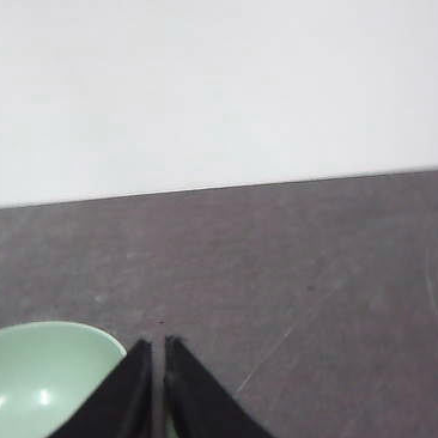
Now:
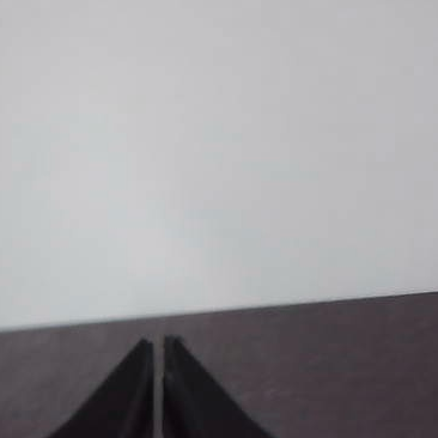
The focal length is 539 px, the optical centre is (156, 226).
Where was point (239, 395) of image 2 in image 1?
[101, 259]
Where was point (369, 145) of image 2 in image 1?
[240, 24]
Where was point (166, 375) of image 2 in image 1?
on the gripper
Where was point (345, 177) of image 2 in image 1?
[216, 57]
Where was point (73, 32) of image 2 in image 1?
out of view
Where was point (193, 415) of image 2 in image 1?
on the gripper
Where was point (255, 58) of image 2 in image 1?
out of view
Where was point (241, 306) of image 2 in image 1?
[111, 196]
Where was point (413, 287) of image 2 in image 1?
[274, 175]
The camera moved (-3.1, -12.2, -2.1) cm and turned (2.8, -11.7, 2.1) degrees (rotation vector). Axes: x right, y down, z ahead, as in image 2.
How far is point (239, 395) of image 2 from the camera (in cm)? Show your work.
Same point in image 1: (101, 259)
Lens distortion: small
With the camera's turn undone = (101, 259) rotated by (-2.8, 11.7, -2.1) degrees = (213, 286)
Shift in y = 286 - 395 = -109 px
Pixels from centre = 286 - 226 = 60 px
Depth = (focal length * move down - pixels from centre * move ahead) / shift = (539 * (-12.2) - 60 * (-2.1)) / (-109) = (-6575.8 - (-126)) / (-109) = -6449.8 / (-109) = 59.2 cm
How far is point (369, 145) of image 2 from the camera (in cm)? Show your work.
Same point in image 1: (240, 24)
Lens distortion: small
With the camera's turn undone = (240, 24) rotated by (-2.8, 11.7, -2.1) degrees = (348, 39)
Shift in y = 39 - 145 = -106 px
Pixels from centre = 39 - 226 = -187 px
Depth = (focal length * move down - pixels from centre * move ahead) / shift = (539 * (-12.2) - (-187) * (-2.1)) / (-106) = (-6575.8 - 392.7) / (-106) = -6968.5 / (-106) = 65.7 cm
